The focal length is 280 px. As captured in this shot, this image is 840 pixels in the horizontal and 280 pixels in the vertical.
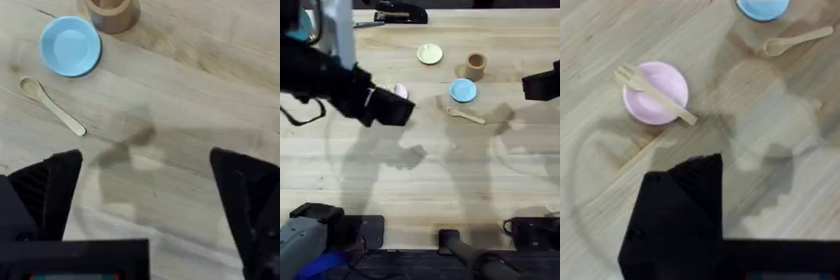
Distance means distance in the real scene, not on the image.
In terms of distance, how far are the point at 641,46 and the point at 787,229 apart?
0.313 m

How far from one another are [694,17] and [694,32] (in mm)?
21

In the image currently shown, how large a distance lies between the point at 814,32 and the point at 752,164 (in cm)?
21.0

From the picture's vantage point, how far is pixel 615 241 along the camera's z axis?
0.357 metres

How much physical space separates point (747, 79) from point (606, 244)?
0.278 metres

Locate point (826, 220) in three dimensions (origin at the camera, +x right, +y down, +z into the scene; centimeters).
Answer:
(18.2, 11.6, 39.3)

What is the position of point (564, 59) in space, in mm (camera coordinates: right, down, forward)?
(-163, -97, 358)

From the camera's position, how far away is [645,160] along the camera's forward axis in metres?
0.366

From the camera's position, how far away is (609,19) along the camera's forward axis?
36.6cm

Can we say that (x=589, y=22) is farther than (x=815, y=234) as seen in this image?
No

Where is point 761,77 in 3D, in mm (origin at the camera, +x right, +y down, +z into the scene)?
(85, -87, 388)

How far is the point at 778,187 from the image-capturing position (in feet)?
1.266

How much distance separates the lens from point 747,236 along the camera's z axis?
378 mm

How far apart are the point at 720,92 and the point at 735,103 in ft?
0.079

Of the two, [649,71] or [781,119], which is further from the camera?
[781,119]

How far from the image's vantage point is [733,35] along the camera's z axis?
0.384 m

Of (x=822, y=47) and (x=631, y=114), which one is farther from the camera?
(x=822, y=47)

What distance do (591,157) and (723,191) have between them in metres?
0.171

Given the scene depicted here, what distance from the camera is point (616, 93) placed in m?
0.364

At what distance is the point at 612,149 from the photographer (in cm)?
36.1

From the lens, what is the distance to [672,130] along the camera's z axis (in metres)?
0.371
